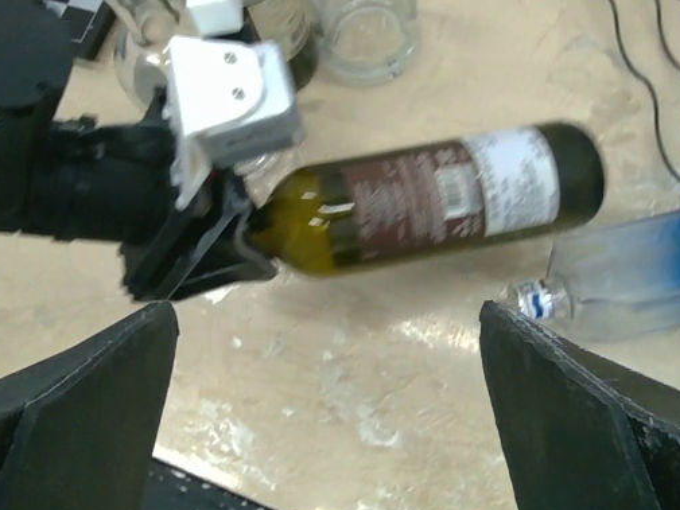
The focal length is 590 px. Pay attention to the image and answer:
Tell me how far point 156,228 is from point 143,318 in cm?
16.5

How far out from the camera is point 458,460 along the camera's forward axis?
0.440 m

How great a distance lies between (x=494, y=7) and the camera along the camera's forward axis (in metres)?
0.533

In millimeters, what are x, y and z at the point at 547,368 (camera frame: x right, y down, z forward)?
(37, 20, 106)

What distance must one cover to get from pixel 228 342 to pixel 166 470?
0.111 m

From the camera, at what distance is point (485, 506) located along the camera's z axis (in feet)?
1.410

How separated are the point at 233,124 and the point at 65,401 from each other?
15.6cm

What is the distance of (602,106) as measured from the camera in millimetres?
494

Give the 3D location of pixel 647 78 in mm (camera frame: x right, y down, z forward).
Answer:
(260, -150, 494)

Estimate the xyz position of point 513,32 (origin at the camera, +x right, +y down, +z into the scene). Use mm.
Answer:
(156, -200, 523)

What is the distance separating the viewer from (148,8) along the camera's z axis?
1.127ft

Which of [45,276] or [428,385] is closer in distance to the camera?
[428,385]

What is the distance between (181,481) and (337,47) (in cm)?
37.5

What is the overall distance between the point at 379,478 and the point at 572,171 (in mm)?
263

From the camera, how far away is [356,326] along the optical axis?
477 millimetres

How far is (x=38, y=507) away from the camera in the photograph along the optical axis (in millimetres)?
79

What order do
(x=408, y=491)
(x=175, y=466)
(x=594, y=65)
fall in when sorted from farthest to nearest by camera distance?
(x=594, y=65) → (x=175, y=466) → (x=408, y=491)

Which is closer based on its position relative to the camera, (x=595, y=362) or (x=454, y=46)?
(x=595, y=362)

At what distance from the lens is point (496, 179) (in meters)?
0.346

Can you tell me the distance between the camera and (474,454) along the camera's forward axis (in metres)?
0.440

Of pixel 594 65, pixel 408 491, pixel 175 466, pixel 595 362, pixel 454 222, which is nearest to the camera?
pixel 595 362

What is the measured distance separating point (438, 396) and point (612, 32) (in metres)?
0.349

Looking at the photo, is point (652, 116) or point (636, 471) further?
point (652, 116)
